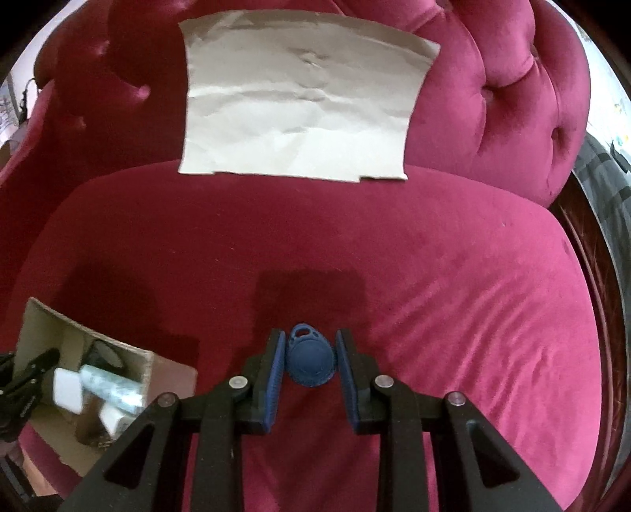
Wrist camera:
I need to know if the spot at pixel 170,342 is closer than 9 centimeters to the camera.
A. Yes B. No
B.
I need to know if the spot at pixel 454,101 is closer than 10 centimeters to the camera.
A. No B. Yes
A.
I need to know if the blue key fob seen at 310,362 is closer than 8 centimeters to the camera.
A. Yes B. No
B.
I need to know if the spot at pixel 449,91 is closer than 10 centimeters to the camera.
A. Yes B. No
B.
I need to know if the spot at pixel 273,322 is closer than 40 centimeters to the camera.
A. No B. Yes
B.
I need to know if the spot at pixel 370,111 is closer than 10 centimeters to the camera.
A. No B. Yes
A.
